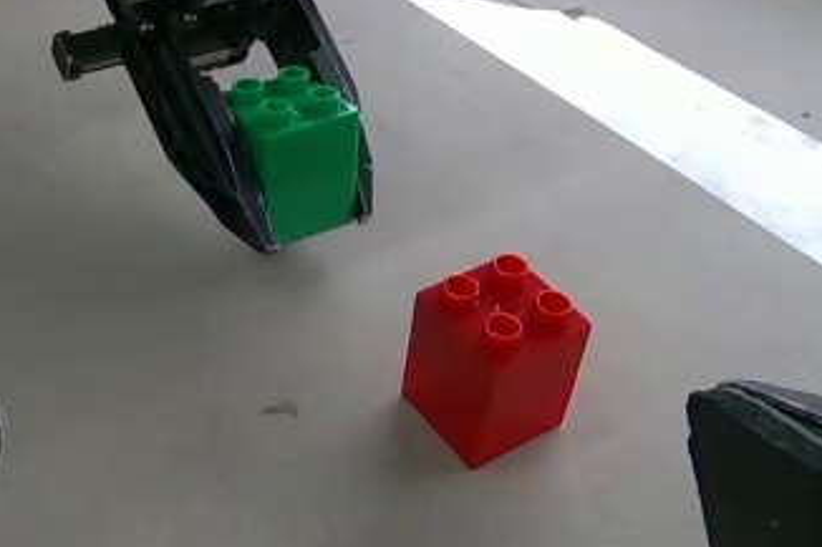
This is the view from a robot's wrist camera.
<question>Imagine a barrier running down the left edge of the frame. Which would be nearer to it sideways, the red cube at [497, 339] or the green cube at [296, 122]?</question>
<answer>The green cube</answer>
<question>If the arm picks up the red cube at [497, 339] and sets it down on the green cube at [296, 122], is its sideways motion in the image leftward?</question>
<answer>Yes</answer>
